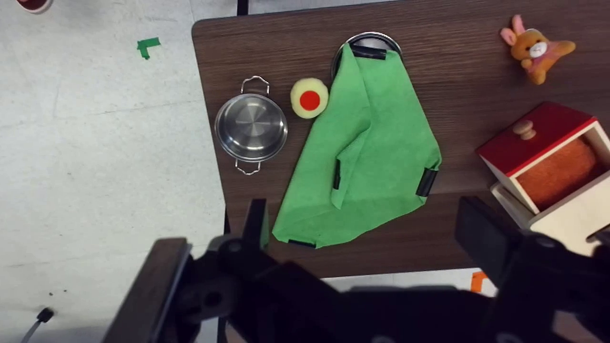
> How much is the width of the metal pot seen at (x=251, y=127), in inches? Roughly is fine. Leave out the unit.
4
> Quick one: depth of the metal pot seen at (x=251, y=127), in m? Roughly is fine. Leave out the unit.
0.52
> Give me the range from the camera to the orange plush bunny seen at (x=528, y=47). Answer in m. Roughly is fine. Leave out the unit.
0.46
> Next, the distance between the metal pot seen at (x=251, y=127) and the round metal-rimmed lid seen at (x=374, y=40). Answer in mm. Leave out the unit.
213
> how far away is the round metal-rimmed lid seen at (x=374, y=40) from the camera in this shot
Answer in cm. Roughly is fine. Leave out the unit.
48
